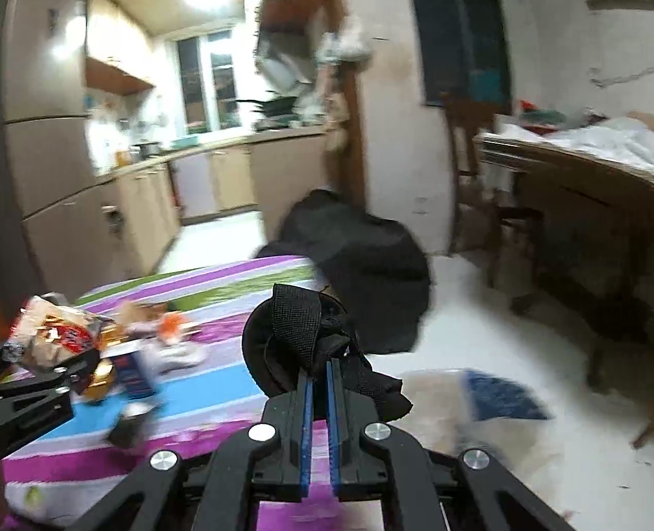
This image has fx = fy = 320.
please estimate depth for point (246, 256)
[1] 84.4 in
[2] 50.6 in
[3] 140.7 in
1
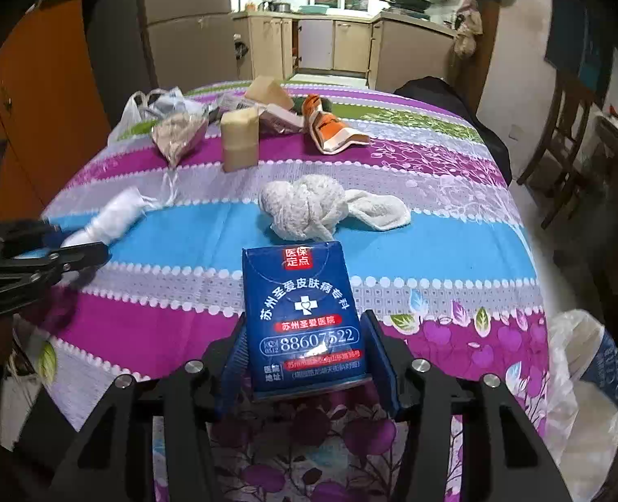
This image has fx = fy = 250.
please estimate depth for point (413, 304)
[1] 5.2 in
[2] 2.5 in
1
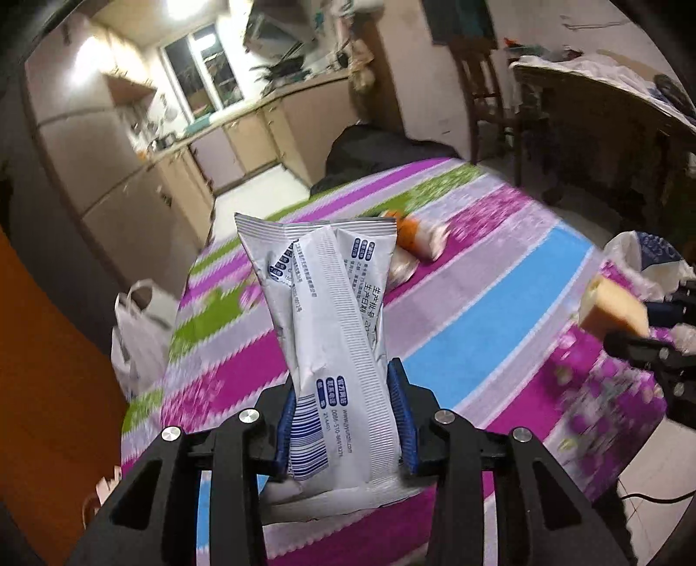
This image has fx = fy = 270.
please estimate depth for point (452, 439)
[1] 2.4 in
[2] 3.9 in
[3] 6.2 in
1
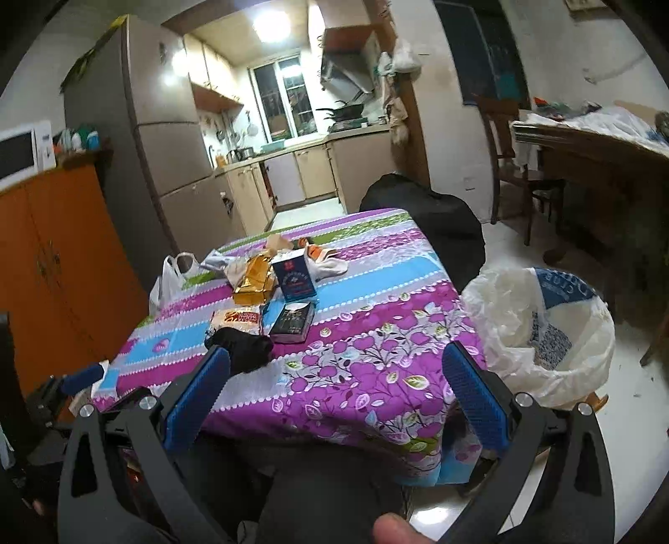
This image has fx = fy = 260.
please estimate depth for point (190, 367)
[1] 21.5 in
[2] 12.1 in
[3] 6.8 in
2
